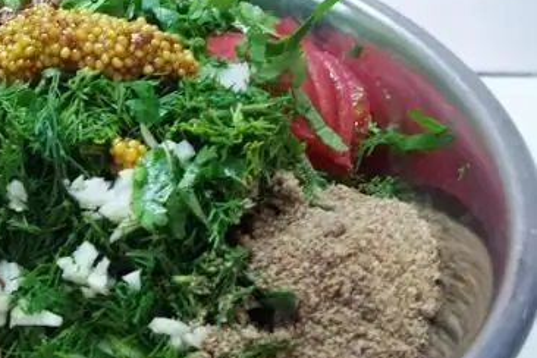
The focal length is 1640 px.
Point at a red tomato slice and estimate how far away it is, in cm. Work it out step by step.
Position in the image: (341, 100)
Opposite edges: (330, 55), (349, 150)
Apparent size = √((349 − 330)² + (150 − 55)²) = 97 px
Actual size ≈ 3.0 cm
Depth = focal length × actual size ÷ apparent size = 1640 × 3.0 ÷ 97 = 50.7 cm
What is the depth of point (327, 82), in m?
0.510
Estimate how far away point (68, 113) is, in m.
0.473
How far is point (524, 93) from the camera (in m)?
0.625
